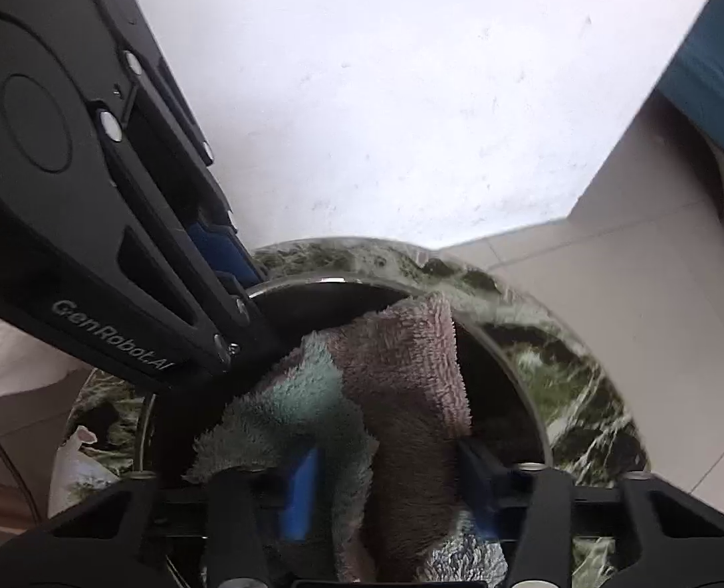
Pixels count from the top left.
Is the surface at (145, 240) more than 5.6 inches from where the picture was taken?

No.

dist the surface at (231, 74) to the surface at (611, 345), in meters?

0.886 meters.

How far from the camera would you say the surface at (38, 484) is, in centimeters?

59.1 centimeters.

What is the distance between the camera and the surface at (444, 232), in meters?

0.959 meters.

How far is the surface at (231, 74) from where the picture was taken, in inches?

18.6 inches.

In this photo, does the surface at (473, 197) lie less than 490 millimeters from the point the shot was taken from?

No.

